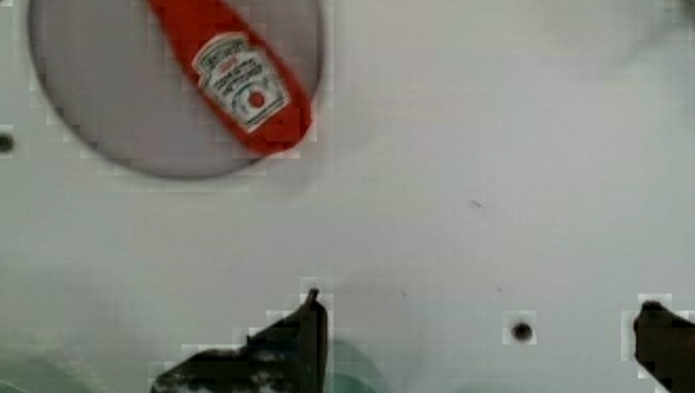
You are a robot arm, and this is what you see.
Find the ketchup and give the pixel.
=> [227, 60]
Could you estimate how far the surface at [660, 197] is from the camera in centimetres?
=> 53.9
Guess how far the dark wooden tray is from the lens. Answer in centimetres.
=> not in view
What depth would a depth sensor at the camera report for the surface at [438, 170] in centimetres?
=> 54.4
